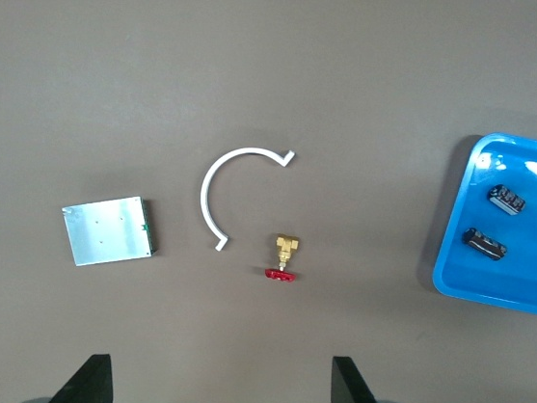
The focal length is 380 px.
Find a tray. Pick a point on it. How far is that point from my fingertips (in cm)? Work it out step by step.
Where the fingertips would meet: pixel (221, 376), depth ≈ 16.4 cm
Tray: pixel (513, 282), depth ≈ 63.0 cm
Ahead = object depth - fingertip depth = 63.0 - 16.4 = 46.6 cm
Right of the fingertips ≈ 46.7 cm
Down from the fingertips ≈ 1.7 cm
Distance = √(ahead² + right² + down²) = √(46.6² + 46.7² + 1.7²) = 66.0 cm
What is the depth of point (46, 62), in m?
0.587
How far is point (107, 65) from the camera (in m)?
0.585
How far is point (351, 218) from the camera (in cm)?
62.0
